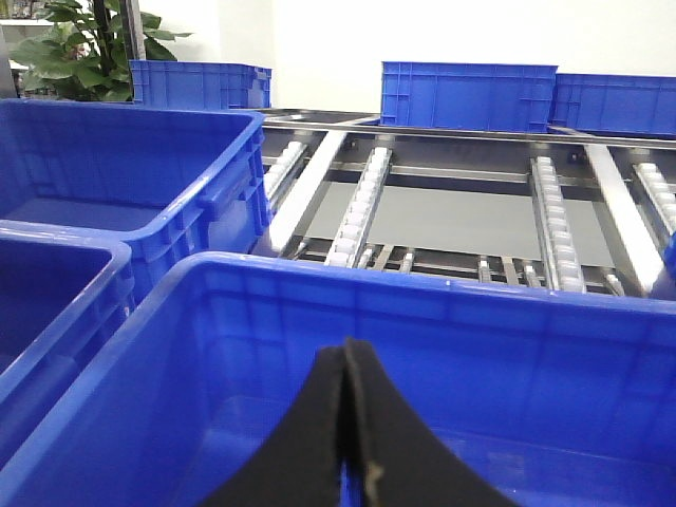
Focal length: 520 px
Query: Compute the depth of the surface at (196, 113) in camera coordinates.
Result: approximately 0.729 m
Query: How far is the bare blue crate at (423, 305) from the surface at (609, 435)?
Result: approximately 0.192 m
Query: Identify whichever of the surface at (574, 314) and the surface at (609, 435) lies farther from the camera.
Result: the surface at (609, 435)
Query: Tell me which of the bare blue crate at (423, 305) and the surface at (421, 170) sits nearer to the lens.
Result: the bare blue crate at (423, 305)
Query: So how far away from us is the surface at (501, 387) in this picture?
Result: approximately 0.421 m
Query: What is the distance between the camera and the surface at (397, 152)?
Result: approximately 1.054 m
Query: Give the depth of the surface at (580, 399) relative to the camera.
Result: approximately 0.410 m
